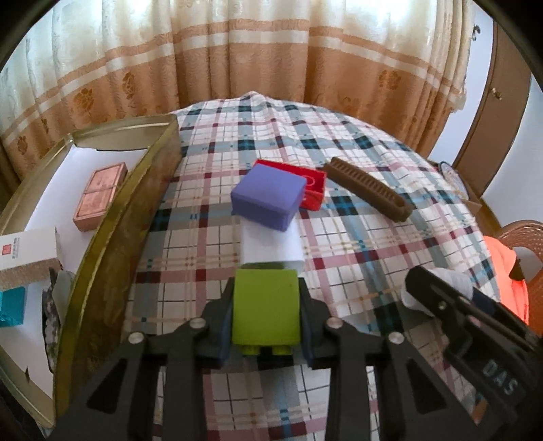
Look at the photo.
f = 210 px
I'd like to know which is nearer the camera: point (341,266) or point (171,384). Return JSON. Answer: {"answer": "point (171,384)"}
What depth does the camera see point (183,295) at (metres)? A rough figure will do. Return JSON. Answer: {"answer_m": 0.13}
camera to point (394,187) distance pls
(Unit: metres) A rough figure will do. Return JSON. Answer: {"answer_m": 0.20}
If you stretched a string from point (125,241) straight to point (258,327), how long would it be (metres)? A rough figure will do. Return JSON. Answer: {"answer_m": 0.10}
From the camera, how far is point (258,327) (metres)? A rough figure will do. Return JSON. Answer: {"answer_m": 0.09}
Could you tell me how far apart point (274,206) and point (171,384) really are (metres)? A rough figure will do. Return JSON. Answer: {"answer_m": 0.10}
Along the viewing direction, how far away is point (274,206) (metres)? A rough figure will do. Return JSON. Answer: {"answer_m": 0.12}
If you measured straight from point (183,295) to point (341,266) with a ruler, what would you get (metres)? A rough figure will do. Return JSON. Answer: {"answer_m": 0.11}
